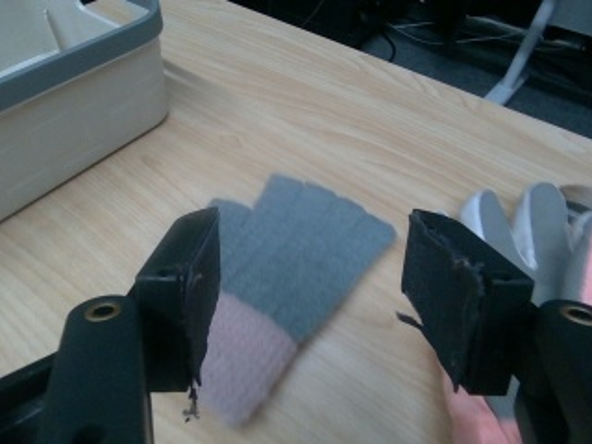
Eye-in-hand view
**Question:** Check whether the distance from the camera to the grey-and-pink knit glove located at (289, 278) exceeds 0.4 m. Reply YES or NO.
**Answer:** NO.

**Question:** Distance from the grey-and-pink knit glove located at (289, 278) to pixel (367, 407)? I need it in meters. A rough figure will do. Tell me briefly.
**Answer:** I'd say 0.08 m.

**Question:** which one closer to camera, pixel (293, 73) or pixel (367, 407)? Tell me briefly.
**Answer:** Pixel (367, 407) sits closer.

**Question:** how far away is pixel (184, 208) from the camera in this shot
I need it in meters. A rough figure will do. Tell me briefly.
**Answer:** I'd say 0.27 m.

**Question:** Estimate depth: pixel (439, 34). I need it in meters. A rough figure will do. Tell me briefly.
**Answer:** It's about 1.71 m away.

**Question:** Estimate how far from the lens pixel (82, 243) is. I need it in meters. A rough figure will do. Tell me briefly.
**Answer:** Depth: 0.25 m.

